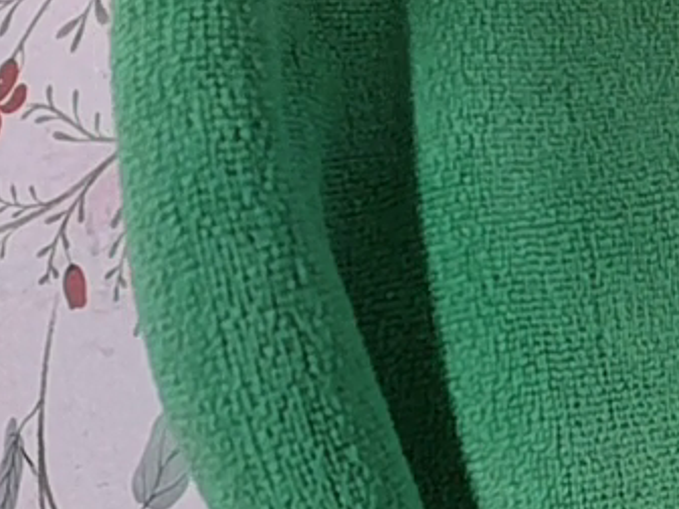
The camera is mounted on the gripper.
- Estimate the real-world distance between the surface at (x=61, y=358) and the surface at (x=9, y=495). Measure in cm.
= 3.1
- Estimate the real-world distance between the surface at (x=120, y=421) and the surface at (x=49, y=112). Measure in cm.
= 6.3
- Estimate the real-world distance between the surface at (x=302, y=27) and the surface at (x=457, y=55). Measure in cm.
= 2.4
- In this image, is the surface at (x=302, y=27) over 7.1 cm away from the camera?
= Yes
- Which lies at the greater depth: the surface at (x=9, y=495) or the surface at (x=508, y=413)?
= surface at (x=9, y=495)
